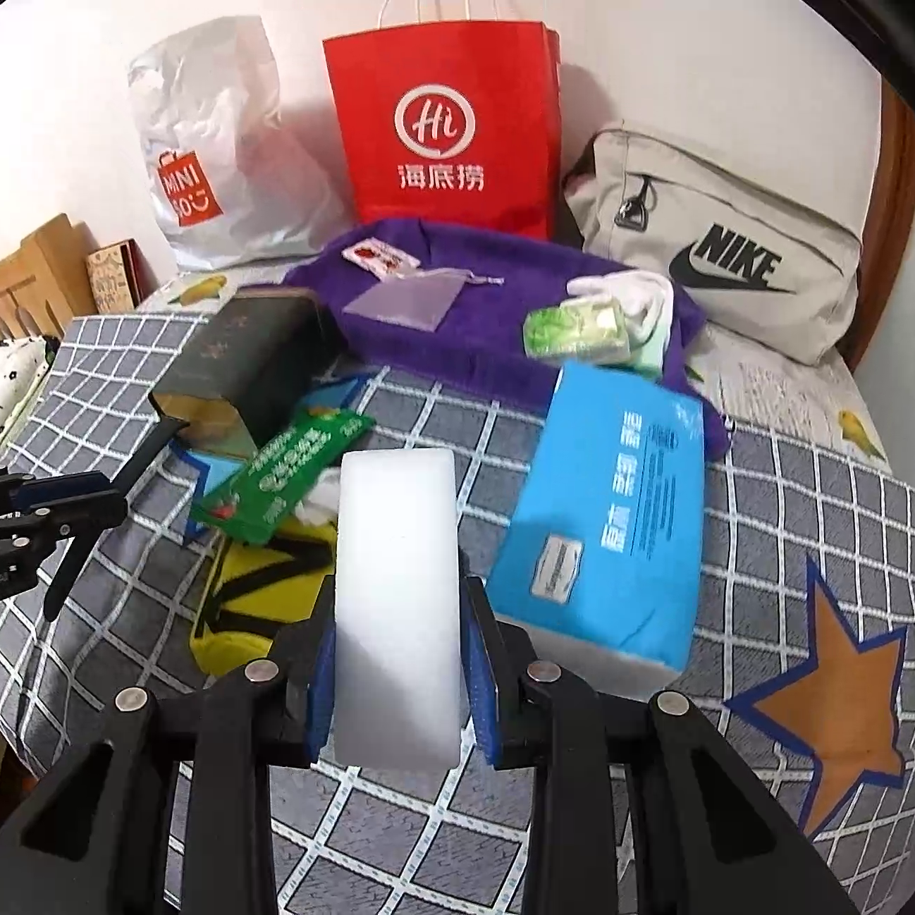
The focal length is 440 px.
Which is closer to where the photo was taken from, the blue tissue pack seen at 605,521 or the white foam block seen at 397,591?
the white foam block
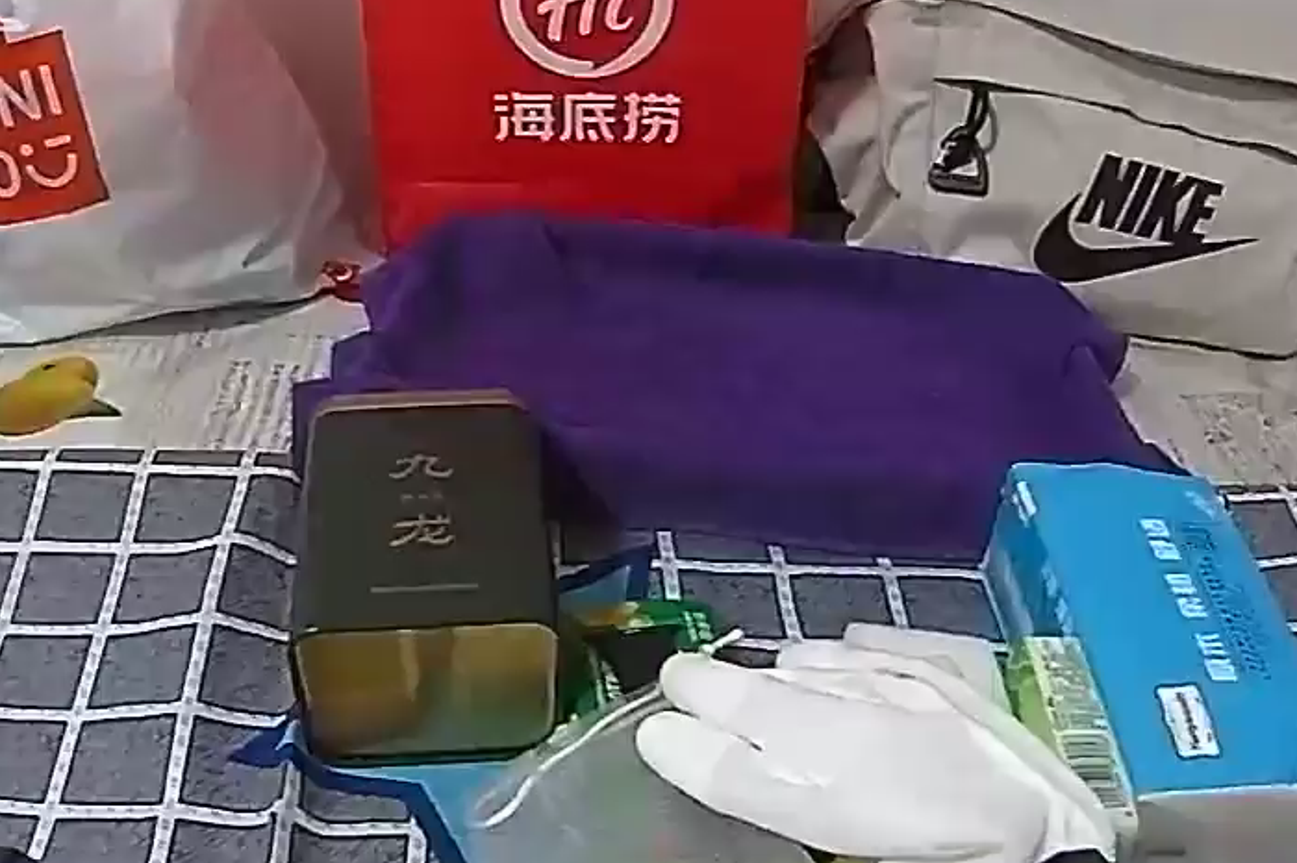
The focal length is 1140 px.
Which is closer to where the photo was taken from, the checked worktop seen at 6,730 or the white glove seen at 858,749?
the white glove
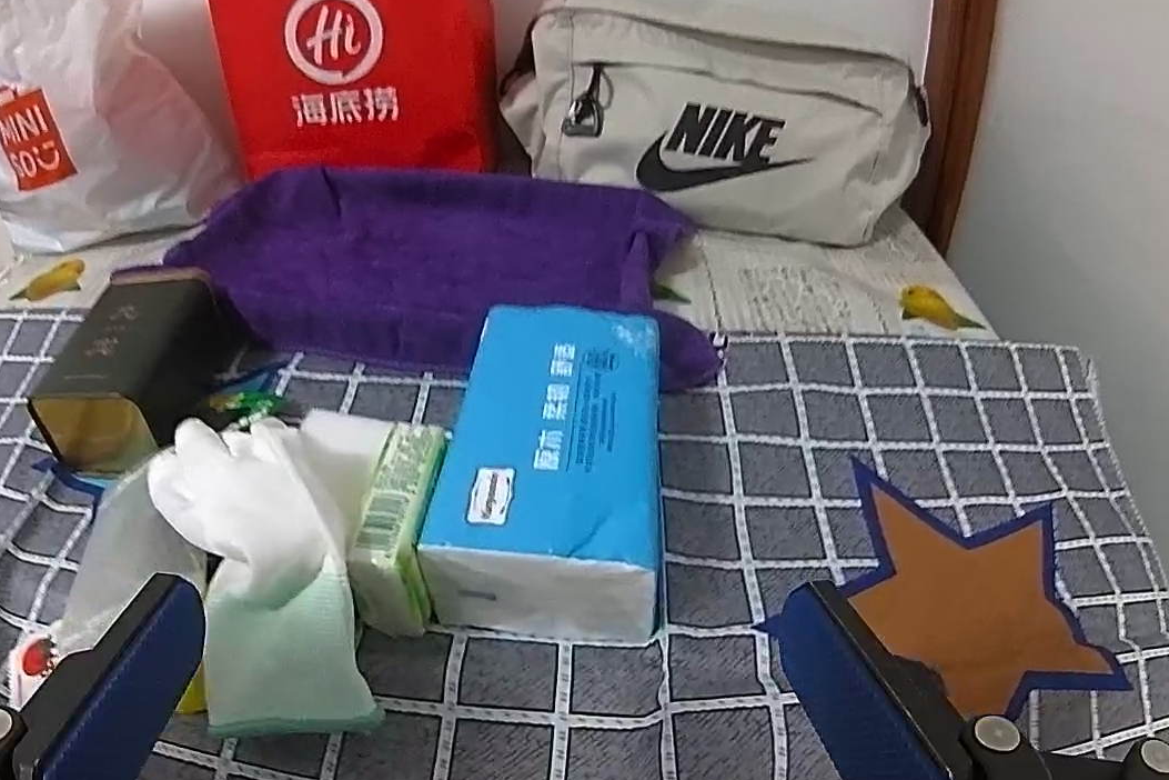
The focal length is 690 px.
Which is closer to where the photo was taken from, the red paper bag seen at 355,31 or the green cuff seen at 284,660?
the green cuff
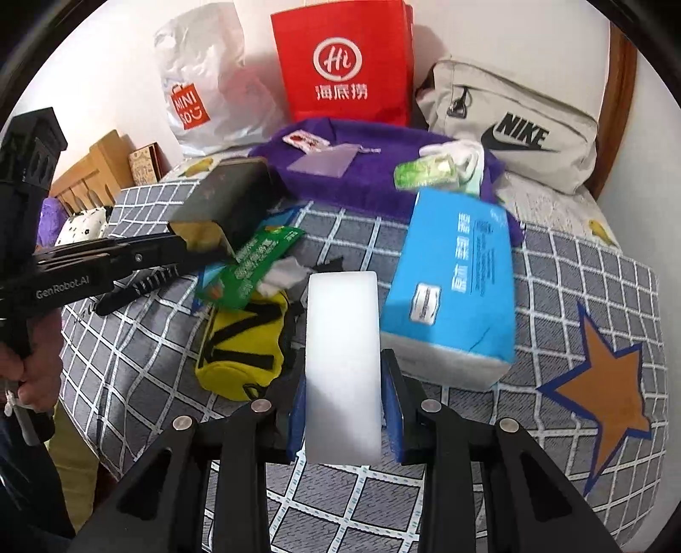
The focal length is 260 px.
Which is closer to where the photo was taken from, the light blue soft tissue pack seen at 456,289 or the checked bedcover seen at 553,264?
the light blue soft tissue pack
